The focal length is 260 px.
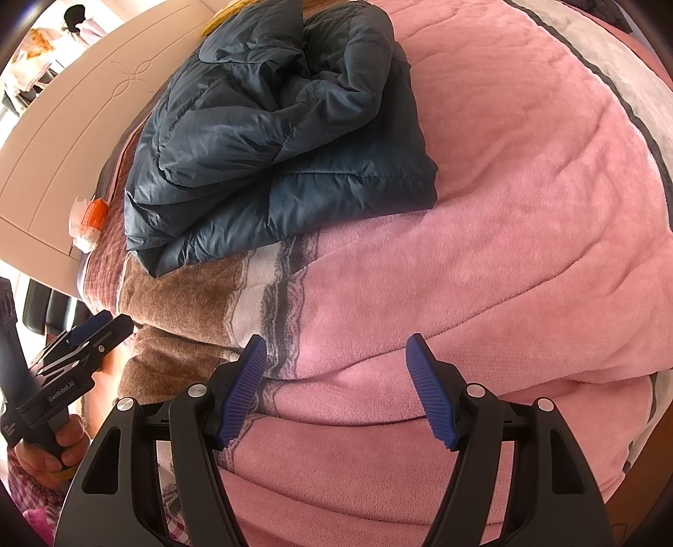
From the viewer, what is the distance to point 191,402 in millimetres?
65

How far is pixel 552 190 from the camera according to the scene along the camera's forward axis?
0.126 meters

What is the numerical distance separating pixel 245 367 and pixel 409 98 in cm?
17.4

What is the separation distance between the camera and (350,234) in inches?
7.04

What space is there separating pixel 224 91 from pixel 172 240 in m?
0.130

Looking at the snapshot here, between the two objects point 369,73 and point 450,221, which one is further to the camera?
point 450,221

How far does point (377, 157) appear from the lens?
5.29 inches

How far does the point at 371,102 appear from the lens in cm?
9.4

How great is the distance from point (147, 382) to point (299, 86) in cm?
27.2

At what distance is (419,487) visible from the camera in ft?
0.289

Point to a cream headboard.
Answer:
(84, 126)

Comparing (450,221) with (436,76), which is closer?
(450,221)

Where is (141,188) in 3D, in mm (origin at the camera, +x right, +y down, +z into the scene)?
(-140, -62, 142)

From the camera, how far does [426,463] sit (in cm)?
9.8

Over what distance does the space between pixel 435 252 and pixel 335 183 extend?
0.238 feet

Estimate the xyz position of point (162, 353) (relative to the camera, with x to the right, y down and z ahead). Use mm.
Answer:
(-177, 81, 215)

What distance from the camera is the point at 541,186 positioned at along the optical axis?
0.130 meters

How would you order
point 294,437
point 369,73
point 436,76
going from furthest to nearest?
1. point 436,76
2. point 294,437
3. point 369,73
